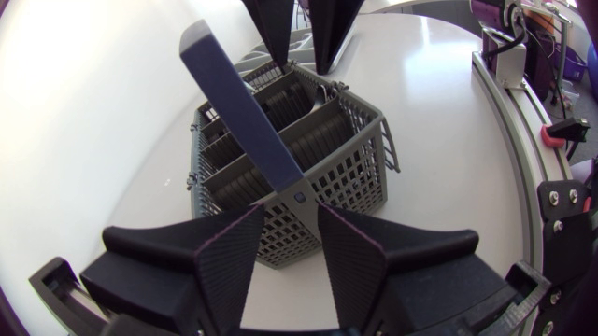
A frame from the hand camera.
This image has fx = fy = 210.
1. Please give distance of the grey plastic lattice basket seen at column 348, row 160 from the white table seen at column 439, row 103.
1: 23.3 centimeters
2: 49.8 centimeters
3: 106.4 centimeters
1
2. How much farther off is the point at column 158, row 114 than the grey plastic lattice basket seen at column 348, row 160?
1: 101.8 centimeters
2: 25.8 centimeters
3: 13.0 centimeters
4: 51.3 centimeters
4
3. So how far away from us is the white table seen at column 439, row 103 in this picture?
1: 25.7 centimeters
2: 11.7 centimeters
1
4. Straight-line distance, the point at column 164, row 7 to the point at column 294, row 189?
1: 133.4 centimeters
2: 65.0 centimeters
3: 93.1 centimeters
3
5. Tell me if the point at column 426, row 45 is nearer to the camera than 73 centimeters.
1: No
2: Yes
2
6. How far from the camera would you say the point at column 135, row 216 is?
1: 28.1 centimeters
2: 40.3 centimeters
3: 57.7 centimeters
4: 19.6 centimeters
2
7. Quick one: depth of the point at column 121, row 125?
1: 12.7 centimeters
2: 109.2 centimeters
3: 26.1 centimeters
4: 53.4 centimeters
4
8. distance camera the point at column 294, row 189
1: 6.4 centimeters
2: 12.2 centimeters
2
